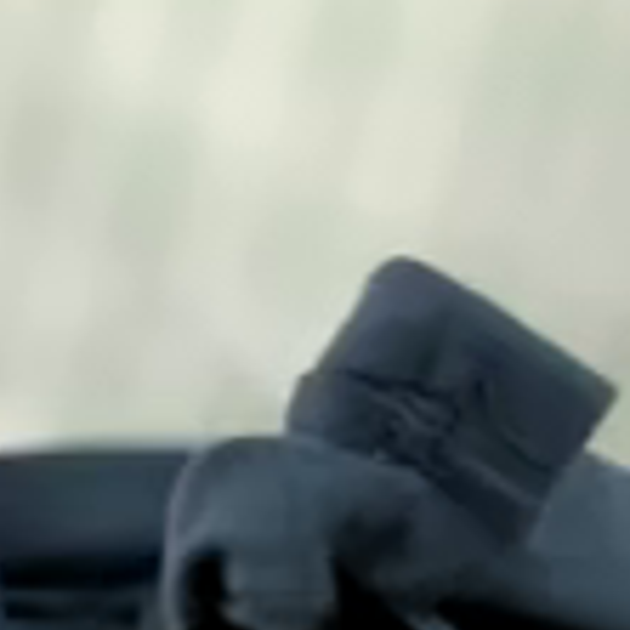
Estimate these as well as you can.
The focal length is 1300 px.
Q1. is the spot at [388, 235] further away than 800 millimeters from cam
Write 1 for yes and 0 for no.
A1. 0

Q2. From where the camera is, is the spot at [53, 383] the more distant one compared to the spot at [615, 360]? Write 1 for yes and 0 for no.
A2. 1

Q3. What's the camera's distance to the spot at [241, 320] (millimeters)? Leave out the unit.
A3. 508

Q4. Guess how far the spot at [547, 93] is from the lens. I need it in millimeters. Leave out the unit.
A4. 426

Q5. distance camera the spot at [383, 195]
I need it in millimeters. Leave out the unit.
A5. 464

